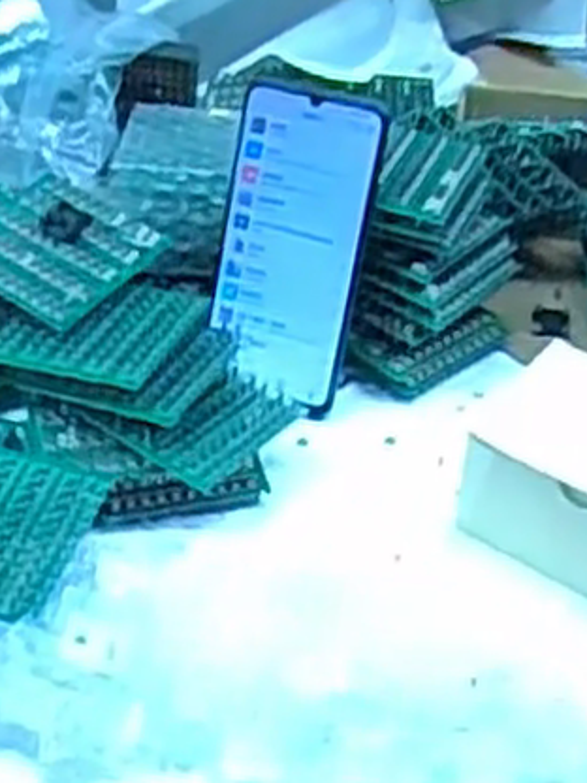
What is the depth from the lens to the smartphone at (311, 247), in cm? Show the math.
Opposite edges: (320, 91), (262, 384)
Actual size across the line of sight ≈ 15.4 cm
Size in pixels = √((320 - 262)² + (384 - 91)²) = 299 px
Focal length ≈ 1410 px
Depth = focal length · actual size / size in pixels = 1410 · 15.4 / 299 = 72.6 cm
